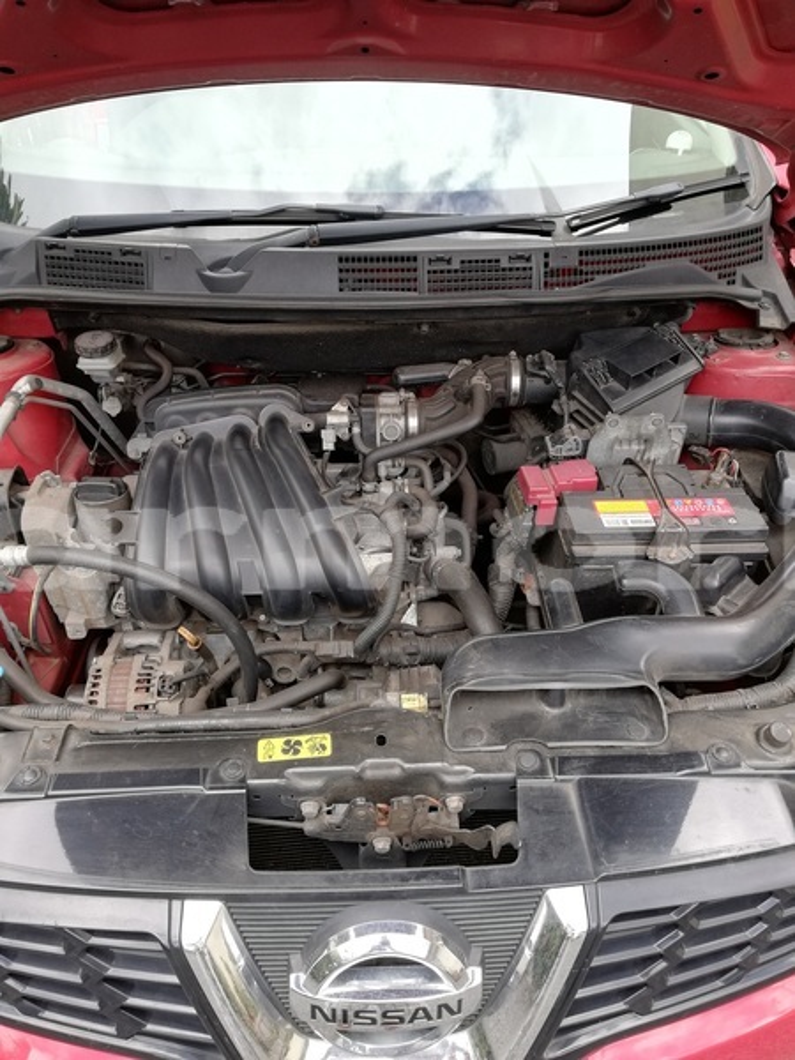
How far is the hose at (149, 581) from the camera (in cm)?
88.0
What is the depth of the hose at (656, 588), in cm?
99.0
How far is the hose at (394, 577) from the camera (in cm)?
98.0
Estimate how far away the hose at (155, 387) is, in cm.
126.0
